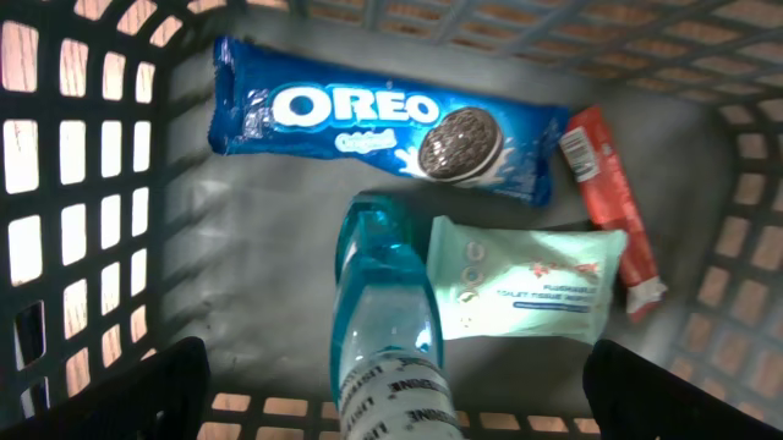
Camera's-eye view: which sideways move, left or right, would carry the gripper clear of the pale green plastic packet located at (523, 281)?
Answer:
left
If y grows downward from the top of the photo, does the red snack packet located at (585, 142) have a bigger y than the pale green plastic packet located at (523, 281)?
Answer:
no
